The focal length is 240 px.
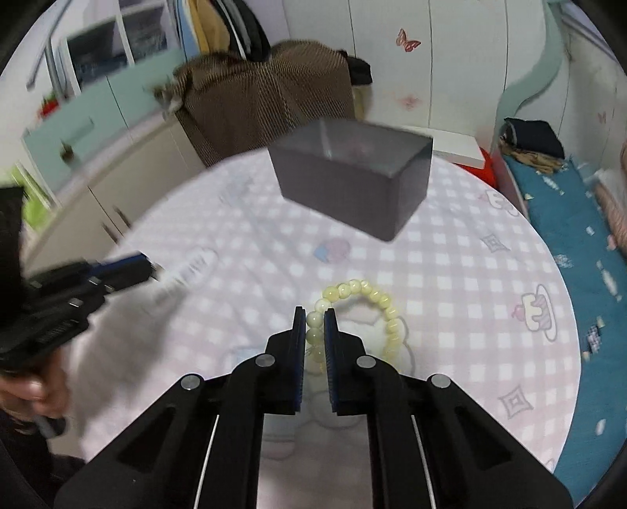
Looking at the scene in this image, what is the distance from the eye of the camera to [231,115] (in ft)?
2.17

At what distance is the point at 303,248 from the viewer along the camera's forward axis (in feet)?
0.72

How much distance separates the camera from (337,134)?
21.9cm

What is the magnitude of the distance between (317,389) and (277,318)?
0.204ft

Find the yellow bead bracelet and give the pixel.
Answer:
[385,310]

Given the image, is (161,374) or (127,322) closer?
(161,374)

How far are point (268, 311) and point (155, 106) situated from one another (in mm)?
990

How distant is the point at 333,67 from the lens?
2.244 ft

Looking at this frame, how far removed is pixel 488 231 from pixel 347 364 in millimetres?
207

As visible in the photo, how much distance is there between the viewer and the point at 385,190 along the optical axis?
0.550 feet

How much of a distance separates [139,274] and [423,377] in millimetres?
208

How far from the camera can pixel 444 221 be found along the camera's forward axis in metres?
0.21

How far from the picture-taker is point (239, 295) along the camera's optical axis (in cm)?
19.6

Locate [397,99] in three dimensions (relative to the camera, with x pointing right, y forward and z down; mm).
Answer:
(450, 1043, -832)

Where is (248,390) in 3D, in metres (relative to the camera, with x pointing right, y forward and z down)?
(-0.018, 0.058, 0.038)

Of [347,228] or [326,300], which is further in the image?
[347,228]

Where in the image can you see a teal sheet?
(579,234)

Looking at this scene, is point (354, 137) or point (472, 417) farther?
point (354, 137)

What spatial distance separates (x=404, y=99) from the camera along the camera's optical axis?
1.03 meters
